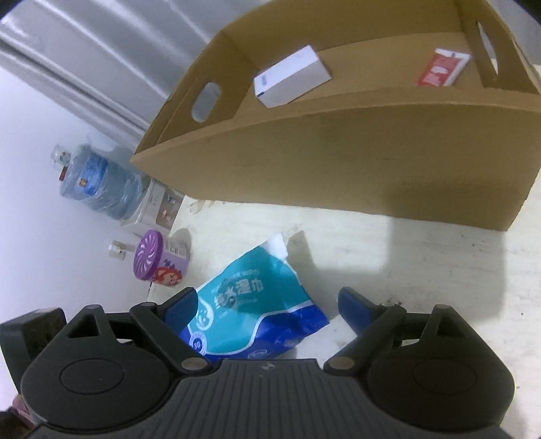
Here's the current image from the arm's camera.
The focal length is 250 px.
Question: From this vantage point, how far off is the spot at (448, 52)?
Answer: I'd say 15.8 cm.

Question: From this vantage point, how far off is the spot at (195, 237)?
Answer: I'd say 30.8 cm.

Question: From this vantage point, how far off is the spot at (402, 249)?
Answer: I'd say 15.0 cm.

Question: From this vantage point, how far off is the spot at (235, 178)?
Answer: I'd say 20.8 cm.

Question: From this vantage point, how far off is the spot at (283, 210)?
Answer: I'd say 22.9 cm.

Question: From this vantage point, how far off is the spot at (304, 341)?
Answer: I'd say 17.3 cm.

